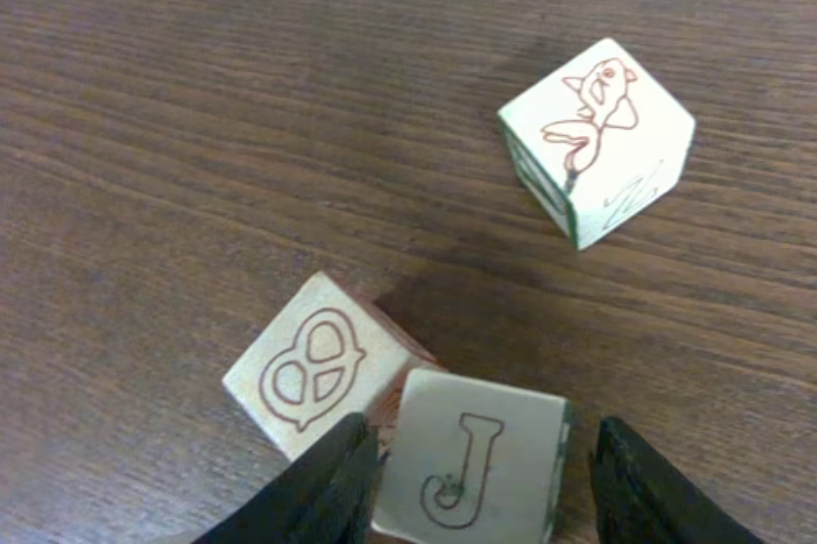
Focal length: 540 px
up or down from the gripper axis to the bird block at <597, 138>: up
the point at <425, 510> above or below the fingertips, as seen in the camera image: below
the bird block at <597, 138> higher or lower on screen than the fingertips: higher
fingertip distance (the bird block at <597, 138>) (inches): 2.6
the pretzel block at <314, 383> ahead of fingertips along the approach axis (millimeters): 13
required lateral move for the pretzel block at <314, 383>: left
